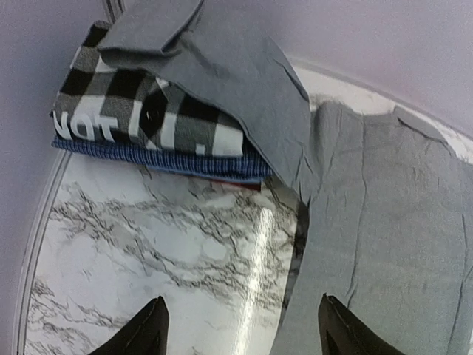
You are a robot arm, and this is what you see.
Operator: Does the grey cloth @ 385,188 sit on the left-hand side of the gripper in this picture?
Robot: no
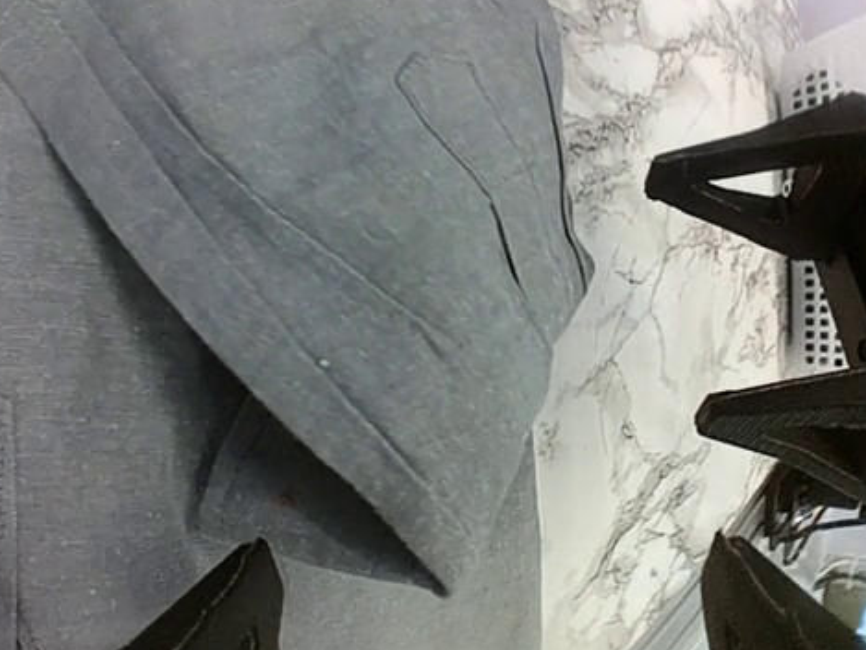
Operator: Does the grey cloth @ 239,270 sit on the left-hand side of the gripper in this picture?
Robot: yes
